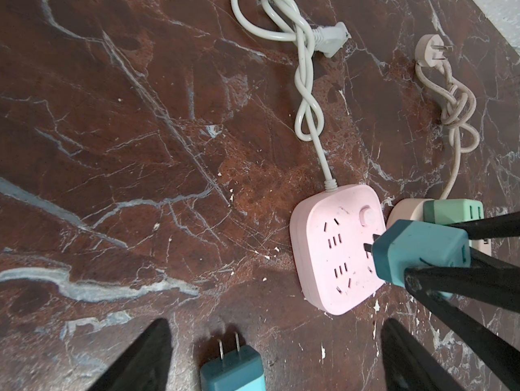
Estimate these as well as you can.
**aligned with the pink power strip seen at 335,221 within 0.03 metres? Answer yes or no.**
no

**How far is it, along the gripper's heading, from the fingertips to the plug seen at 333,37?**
0.223 metres

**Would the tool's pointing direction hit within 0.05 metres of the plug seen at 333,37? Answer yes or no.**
no

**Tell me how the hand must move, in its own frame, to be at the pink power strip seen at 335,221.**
right by 0.053 metres, then down by 0.052 metres, then forward by 0.138 metres

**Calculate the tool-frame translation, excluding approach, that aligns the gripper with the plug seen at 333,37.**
right by 0.055 metres, then up by 0.083 metres

